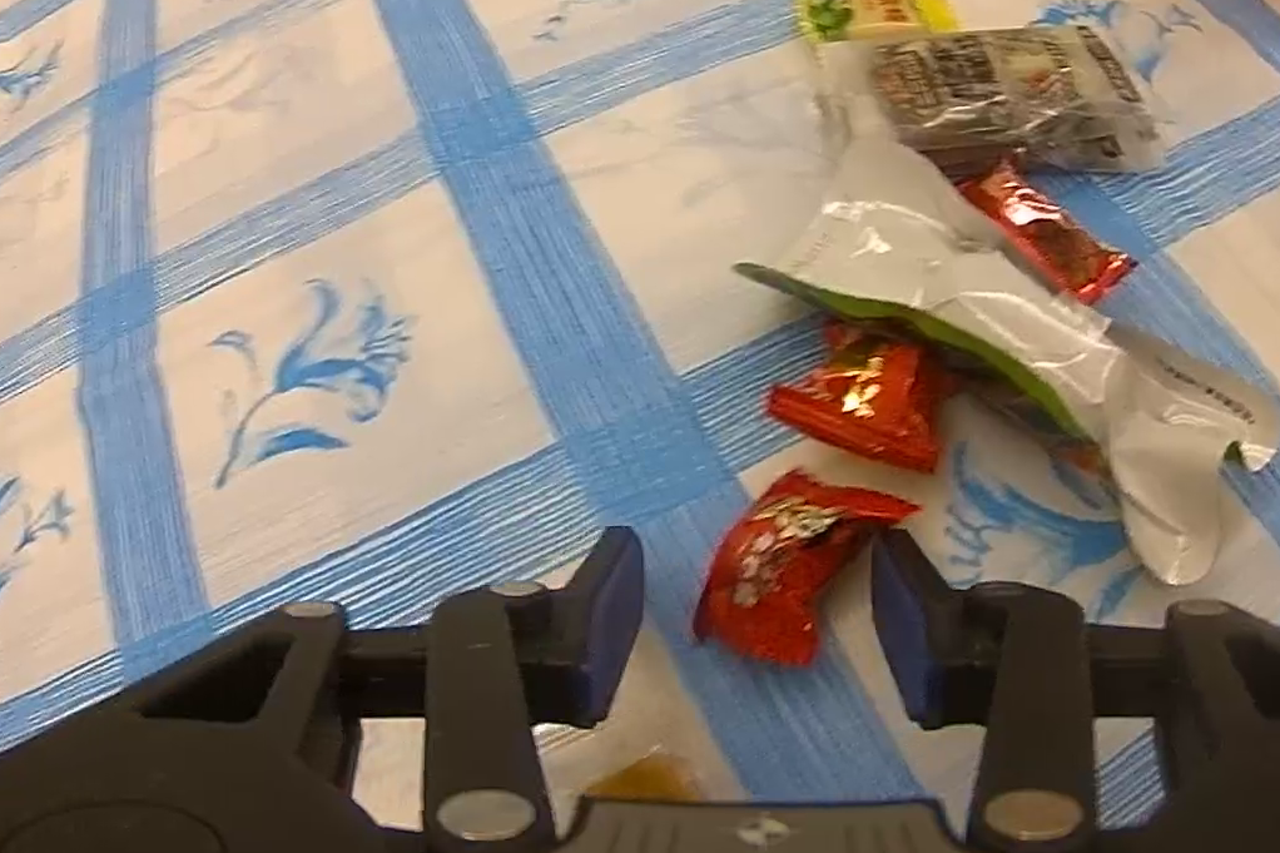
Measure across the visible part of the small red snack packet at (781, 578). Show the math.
Physical size: about 3.7 cm
Opposite edges: (733, 648), (846, 486)
Apparent size = sqrt((846 - 733)^2 + (648 - 486)^2) = 198 px
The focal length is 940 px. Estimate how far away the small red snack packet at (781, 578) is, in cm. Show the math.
Depth = focal length * physical size / apparent size = 940 * 3.7 / 198 = 17.6 cm
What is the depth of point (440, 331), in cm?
21.0
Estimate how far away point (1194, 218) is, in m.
0.223
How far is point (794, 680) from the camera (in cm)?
16.4
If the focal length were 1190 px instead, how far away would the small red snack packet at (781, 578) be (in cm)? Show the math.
Depth = focal length * physical size / apparent size = 1190 * 3.7 / 198 = 22.2 cm
